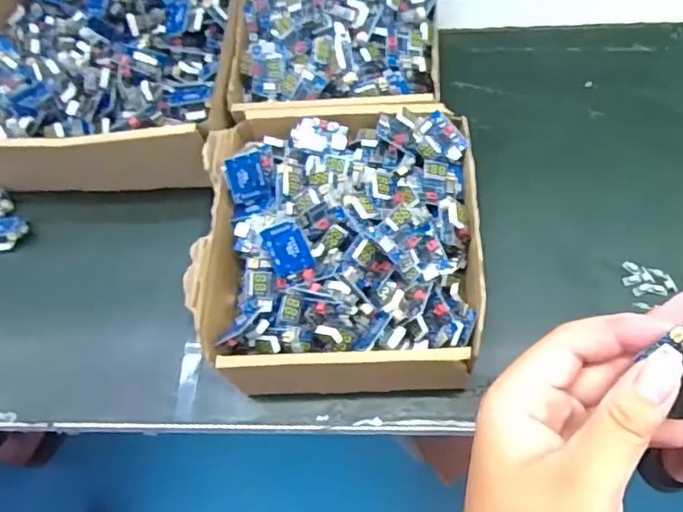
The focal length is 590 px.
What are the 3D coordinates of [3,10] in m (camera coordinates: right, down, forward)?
(-0.234, -0.171, 0.437)

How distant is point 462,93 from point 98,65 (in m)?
0.246

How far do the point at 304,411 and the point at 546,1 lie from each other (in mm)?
381

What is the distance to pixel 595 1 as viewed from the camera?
1.516ft

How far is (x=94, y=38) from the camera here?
1.365 ft

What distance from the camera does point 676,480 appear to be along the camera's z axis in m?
0.805

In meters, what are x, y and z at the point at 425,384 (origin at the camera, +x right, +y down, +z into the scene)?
(0.050, 0.077, 0.344)

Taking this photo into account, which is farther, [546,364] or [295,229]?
[295,229]

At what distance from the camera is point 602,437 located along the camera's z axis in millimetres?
222

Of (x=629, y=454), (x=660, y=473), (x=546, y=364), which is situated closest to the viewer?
(x=629, y=454)

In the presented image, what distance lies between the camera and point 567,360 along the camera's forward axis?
247 millimetres

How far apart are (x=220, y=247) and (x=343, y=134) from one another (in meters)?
0.101

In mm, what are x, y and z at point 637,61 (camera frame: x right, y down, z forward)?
(219, -144, 419)

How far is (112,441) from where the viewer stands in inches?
56.01

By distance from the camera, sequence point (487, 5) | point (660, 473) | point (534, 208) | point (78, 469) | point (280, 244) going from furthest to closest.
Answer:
point (78, 469) → point (660, 473) → point (487, 5) → point (534, 208) → point (280, 244)

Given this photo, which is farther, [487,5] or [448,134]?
[487,5]

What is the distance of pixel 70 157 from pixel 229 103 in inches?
5.42

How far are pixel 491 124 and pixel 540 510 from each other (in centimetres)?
28.5

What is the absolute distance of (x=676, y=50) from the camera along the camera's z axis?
1.374 feet

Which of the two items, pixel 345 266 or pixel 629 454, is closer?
pixel 629 454

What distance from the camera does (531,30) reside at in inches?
17.78

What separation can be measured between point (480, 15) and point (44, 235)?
37.4cm

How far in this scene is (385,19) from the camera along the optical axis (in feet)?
1.295
